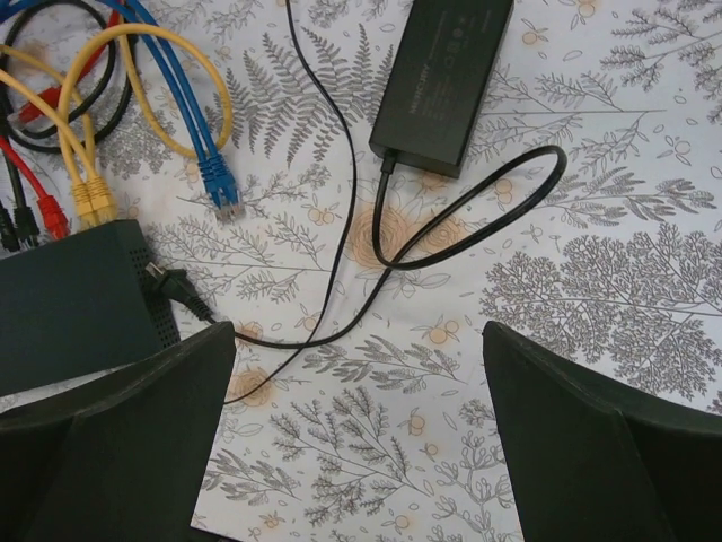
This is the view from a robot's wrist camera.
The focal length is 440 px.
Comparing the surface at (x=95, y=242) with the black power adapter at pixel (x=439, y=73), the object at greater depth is the surface at (x=95, y=242).
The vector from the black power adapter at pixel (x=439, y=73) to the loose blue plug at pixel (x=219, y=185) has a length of 163 mm.
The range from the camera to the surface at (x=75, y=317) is 318 mm.
